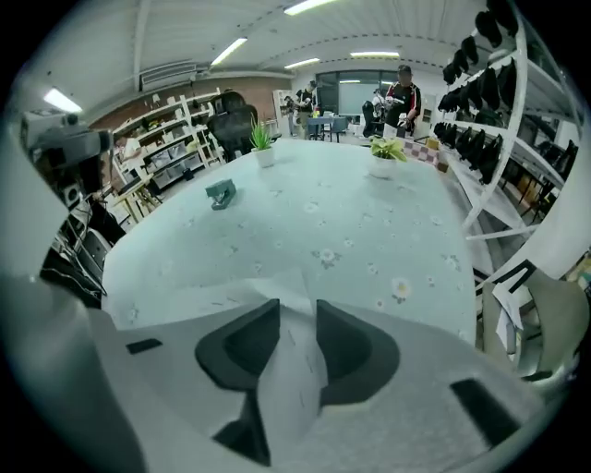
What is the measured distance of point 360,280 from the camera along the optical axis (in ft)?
0.39

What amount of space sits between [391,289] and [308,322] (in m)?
0.08

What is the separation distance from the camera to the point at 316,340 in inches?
3.46

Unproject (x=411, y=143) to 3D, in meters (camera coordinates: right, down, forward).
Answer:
(1.255, -0.966, 1.116)

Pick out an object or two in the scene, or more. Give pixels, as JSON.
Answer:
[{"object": "sheet", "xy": [295, 369]}]

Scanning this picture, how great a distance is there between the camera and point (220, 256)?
0.513 feet

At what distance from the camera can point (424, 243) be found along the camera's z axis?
5.36 inches

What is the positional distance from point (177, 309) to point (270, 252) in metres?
0.12

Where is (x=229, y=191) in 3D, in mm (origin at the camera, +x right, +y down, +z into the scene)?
(-128, -76, 244)

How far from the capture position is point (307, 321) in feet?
0.33

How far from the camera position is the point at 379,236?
15.4cm

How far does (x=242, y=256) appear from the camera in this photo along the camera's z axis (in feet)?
0.50

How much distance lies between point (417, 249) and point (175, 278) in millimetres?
293

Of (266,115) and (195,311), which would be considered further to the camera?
(266,115)

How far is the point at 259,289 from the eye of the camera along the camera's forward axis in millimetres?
123

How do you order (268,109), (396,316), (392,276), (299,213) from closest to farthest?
1. (396,316)
2. (392,276)
3. (299,213)
4. (268,109)

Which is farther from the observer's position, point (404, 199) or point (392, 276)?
point (404, 199)

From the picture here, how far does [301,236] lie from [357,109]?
5.74m
